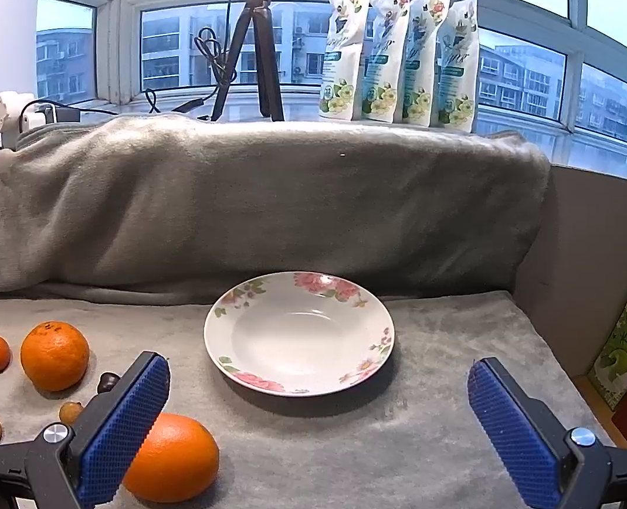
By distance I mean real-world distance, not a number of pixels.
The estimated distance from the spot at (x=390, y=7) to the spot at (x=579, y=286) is 21 inches.
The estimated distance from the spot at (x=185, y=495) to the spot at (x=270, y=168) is 12 inches.
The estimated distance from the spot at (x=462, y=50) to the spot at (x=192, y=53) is 35 inches.
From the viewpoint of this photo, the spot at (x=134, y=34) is 35 inches away.
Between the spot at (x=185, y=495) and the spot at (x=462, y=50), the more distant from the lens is the spot at (x=462, y=50).
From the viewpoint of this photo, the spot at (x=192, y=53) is 39 inches away.
